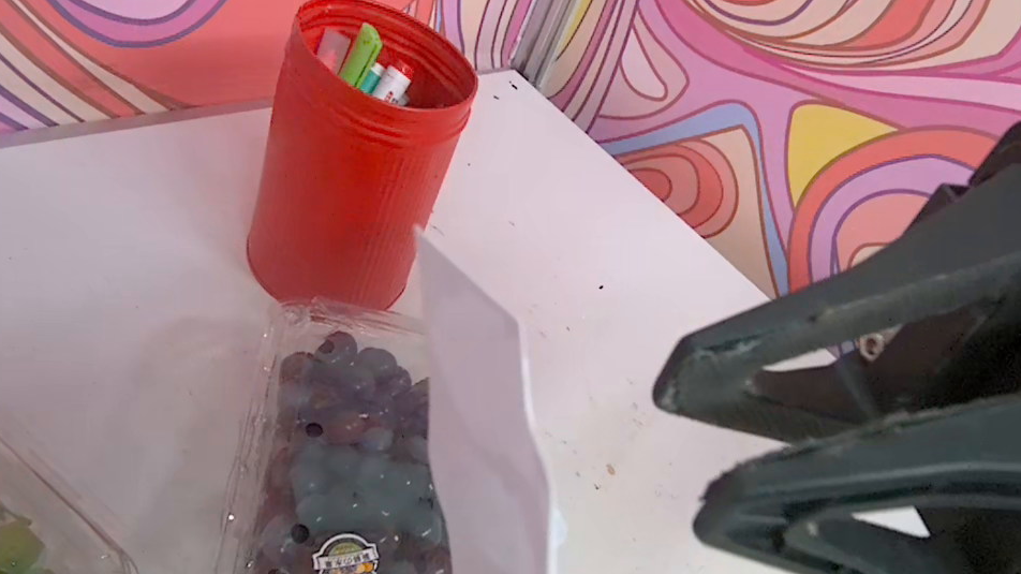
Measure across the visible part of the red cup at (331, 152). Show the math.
Physical size ≈ 10.0 cm
Opposite edges: (268, 134), (440, 183)
Size in pixels = √((440 − 268)² + (183 − 134)²) = 179 px
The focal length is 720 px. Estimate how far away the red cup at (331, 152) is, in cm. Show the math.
Depth = focal length × physical size / size in pixels = 720 × 10.0 / 179 = 40.2 cm
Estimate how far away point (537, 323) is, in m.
0.546
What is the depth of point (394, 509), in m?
0.316
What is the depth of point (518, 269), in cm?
58.2
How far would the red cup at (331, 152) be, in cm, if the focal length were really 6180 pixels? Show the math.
Depth = focal length × physical size / size in pixels = 6180 × 10.0 / 179 = 345.3 cm
